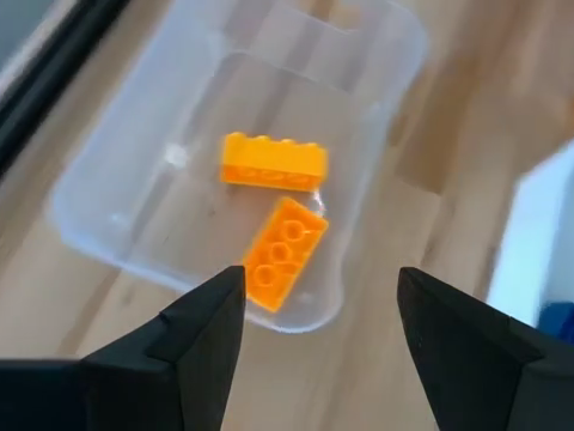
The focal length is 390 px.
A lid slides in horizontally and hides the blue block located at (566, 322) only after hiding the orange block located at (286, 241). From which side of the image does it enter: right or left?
left
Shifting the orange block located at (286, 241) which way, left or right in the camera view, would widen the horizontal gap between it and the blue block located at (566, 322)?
left
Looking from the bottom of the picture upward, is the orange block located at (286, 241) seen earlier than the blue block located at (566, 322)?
no
